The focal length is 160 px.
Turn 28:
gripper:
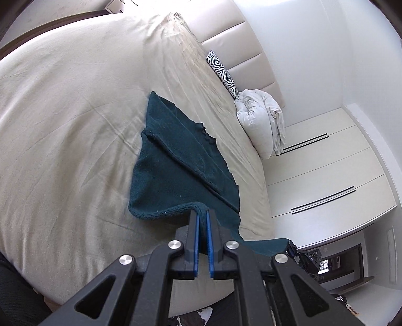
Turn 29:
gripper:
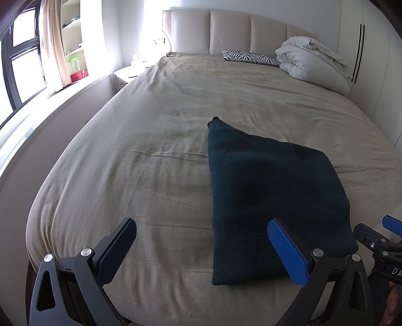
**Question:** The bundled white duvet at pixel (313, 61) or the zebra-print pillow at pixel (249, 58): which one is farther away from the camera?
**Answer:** The zebra-print pillow is the more distant one.

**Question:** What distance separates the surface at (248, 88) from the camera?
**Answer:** I'd say 0.623 m.

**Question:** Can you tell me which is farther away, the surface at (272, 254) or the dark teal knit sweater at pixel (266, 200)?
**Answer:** The dark teal knit sweater at pixel (266, 200) is more distant.

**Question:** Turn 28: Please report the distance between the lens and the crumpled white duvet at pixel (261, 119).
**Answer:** The camera is 1.323 m from the crumpled white duvet at pixel (261, 119).

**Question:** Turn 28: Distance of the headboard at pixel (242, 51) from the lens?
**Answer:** It's about 1.450 m away.

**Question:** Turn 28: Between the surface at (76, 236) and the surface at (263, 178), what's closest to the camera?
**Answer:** The surface at (76, 236) is closest.

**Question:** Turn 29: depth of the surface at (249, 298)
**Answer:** That's 0.130 m.

